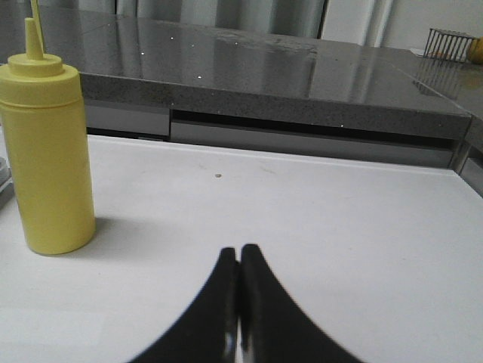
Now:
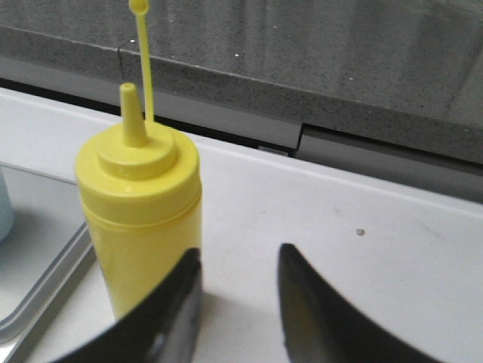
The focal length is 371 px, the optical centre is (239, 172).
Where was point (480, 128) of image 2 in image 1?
[283, 96]
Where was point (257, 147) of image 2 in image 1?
[137, 138]
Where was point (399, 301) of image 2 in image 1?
[244, 205]
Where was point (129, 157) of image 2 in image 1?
[28, 62]
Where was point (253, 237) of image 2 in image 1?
[136, 186]
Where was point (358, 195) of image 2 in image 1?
[216, 157]
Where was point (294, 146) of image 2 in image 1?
[167, 133]
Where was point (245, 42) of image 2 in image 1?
[118, 60]
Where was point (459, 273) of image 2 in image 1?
[284, 188]
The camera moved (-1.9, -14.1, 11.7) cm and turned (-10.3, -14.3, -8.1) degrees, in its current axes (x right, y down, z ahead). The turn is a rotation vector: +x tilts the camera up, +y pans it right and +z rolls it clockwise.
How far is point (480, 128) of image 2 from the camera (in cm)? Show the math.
Same point in image 1: (283, 96)
Lens distortion: small
Without the rotation = (283, 96) rotated by (10.3, 14.3, 8.1) degrees = (404, 30)
Parallax in y = 30 − 128 = -98 px
Pixels from centre = 30 − 172 = -142 px
Depth = (focal length × move down − pixels from centre × move ahead) / parallax = (371 × (-14.1) − (-142) × 11.7) / (-98) = (-5231.1 − (-1661.4)) / (-98) = -3569.7 / (-98) = 36.4 cm
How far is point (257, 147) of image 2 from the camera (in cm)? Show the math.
Same point in image 1: (137, 138)
Lens distortion: small
Without the rotation = (137, 138) rotated by (10.3, 14.3, 8.1) degrees = (241, 63)
Parallax in y = 63 − 147 = -84 px
Pixels from centre = 63 − 172 = -109 px
Depth = (focal length × move down − pixels from centre × move ahead) / parallax = (371 × (-14.1) − (-109) × 11.7) / (-84) = (-5231.1 − (-1275.3)) / (-84) = -3955.8 / (-84) = 47.1 cm
